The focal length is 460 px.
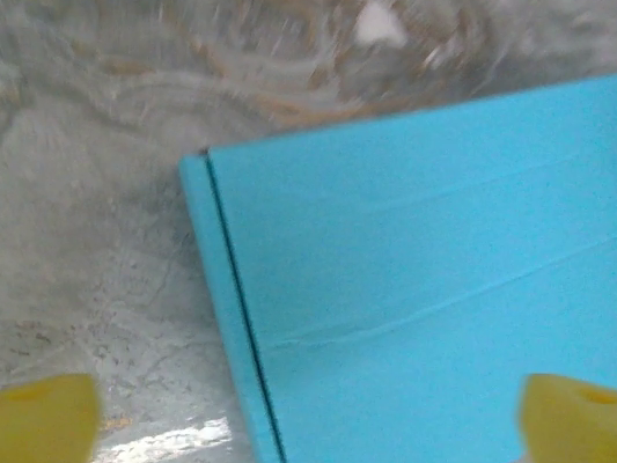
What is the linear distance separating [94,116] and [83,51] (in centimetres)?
1.9

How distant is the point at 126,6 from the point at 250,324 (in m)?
0.102

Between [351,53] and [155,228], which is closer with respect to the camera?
[155,228]

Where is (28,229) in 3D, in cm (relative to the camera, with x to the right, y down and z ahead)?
(-7.9, 0.0, 12.6)

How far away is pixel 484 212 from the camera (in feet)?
0.502

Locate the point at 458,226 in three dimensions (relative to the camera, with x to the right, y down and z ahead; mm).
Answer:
(49, -2, 149)

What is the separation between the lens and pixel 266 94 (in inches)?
6.07

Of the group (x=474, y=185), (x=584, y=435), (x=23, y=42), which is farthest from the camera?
(x=474, y=185)

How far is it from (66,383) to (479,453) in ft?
0.438

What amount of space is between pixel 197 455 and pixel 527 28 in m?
0.218

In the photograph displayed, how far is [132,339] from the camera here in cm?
13.8

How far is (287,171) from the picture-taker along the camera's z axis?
0.125m

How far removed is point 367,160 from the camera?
135mm

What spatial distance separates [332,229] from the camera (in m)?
0.131

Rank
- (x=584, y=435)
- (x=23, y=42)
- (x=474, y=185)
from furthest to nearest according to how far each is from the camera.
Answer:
(x=474, y=185), (x=23, y=42), (x=584, y=435)

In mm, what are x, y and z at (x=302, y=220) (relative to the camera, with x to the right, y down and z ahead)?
(-2, -3, 127)

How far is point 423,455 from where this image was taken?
0.476 feet

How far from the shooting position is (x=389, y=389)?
14.0cm

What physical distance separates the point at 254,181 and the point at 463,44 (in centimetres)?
12.1

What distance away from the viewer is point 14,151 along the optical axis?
0.125 m

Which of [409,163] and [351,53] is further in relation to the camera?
[351,53]

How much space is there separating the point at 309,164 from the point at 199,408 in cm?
8.6
